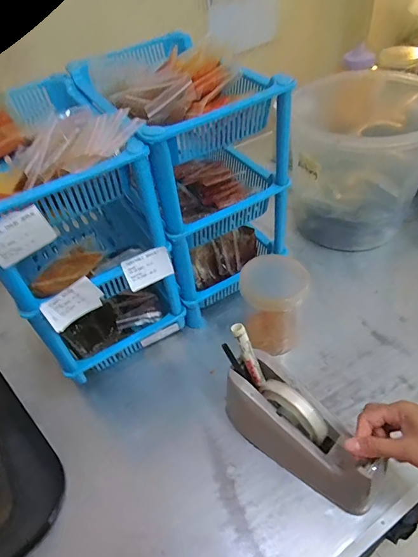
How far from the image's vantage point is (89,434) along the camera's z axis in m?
0.55

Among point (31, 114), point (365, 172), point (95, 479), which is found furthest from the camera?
point (365, 172)

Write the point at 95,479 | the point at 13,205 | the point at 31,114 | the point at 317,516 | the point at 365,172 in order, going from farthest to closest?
1. the point at 365,172
2. the point at 31,114
3. the point at 95,479
4. the point at 317,516
5. the point at 13,205

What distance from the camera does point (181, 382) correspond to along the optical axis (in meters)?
0.58

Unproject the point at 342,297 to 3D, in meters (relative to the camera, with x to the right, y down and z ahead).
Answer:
(0.230, 0.032, 0.676)

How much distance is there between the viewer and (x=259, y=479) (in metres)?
0.48

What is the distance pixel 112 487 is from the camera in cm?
49.9

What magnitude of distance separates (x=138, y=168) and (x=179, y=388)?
32.2cm

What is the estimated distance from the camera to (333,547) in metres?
0.43

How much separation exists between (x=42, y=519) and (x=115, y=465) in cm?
10.0

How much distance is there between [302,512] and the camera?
45.5 cm

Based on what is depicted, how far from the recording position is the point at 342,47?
1.11 meters

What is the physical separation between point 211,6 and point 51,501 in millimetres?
1012

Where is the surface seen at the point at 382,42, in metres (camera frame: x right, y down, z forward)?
(0.486, -0.660, 1.098)

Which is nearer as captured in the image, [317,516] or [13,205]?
[13,205]

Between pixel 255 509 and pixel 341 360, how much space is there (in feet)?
0.79

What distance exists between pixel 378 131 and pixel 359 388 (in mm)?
555

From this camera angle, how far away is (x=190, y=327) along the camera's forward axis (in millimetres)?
643

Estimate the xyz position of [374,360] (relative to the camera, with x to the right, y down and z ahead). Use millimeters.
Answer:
(244, 120, 578)

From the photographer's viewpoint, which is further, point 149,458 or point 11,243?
point 149,458

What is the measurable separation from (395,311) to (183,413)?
374 millimetres

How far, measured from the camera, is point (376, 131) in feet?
2.70

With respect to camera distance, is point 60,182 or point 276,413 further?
point 276,413
